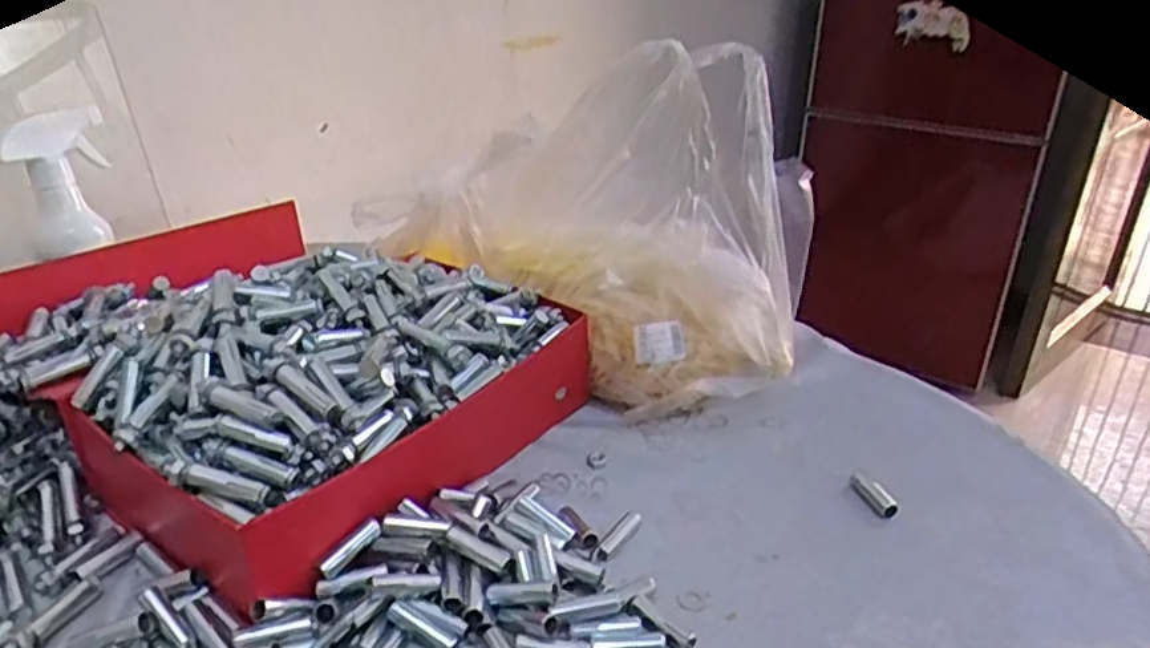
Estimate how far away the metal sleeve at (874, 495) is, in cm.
55.1
